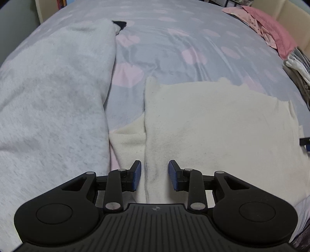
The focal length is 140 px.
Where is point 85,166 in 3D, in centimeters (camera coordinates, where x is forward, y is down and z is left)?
(14.5, 4.2, 8.0)

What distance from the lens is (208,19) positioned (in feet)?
1.817

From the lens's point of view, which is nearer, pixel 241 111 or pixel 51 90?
pixel 51 90

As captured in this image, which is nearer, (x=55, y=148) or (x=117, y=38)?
(x=55, y=148)

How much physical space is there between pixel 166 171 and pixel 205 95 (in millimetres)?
141

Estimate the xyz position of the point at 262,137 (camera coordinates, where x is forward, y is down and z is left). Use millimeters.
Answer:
(210, 14, -195)

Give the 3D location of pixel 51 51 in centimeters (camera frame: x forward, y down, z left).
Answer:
(19.4, -14.8, 20.0)

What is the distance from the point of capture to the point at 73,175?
13.7 centimetres

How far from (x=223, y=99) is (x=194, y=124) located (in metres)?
0.087

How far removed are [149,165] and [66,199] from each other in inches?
4.31

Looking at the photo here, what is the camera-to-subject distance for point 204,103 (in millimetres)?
211

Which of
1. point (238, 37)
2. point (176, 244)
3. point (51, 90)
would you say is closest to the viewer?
point (176, 244)

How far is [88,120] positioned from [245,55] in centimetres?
51.5

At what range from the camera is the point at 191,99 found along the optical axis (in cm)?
21.3

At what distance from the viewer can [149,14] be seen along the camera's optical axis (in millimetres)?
464

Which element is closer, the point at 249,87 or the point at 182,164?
the point at 182,164

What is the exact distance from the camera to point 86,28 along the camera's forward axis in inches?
11.43

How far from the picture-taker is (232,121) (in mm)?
210

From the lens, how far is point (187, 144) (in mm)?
174

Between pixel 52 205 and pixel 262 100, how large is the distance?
1.159ft

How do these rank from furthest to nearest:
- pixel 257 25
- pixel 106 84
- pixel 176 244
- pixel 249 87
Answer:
1. pixel 257 25
2. pixel 249 87
3. pixel 106 84
4. pixel 176 244

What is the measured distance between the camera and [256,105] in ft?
0.777

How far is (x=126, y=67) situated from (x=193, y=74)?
13.5 centimetres
